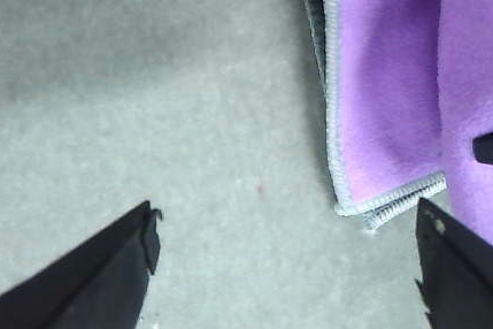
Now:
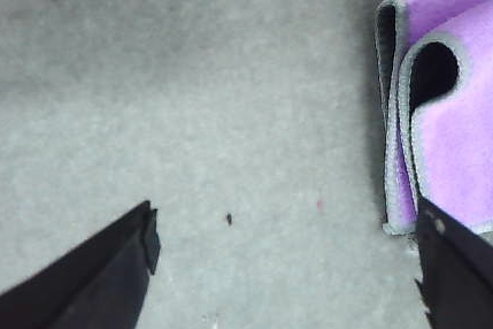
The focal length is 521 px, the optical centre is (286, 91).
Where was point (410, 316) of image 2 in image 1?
[371, 296]
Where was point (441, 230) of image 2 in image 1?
on the gripper
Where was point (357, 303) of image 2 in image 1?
[311, 287]
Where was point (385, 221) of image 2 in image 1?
[335, 201]
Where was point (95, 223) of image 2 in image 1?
[6, 233]
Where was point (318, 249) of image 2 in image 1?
[263, 236]
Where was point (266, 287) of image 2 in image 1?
[208, 281]
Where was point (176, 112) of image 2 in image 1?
[85, 106]
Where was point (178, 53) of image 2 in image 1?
[81, 42]
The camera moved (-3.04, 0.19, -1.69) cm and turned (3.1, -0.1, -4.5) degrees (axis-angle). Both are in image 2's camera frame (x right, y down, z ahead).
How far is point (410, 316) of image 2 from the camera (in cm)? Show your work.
In image 1: (371, 296)
Lens distortion: small
Corrected for the turn = (371, 296) rotated by (-3.1, 0.1, 4.5) degrees = (356, 336)
Parallax in x = 356 - 410 = -54 px
Pixels from centre = 356 - 286 = 70 px
Depth = (focal length * move right - pixels from centre * move ahead) / parallax = (521 * (-3.04) - 70 * (-1.69)) / (-54) = (-1583.84 - (-118.3)) / (-54) = -1465.54 / (-54) = 27.1 cm
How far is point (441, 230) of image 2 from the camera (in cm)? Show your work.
In image 1: it moves with the camera, so can't triangulate
Depth: about 11.0 cm
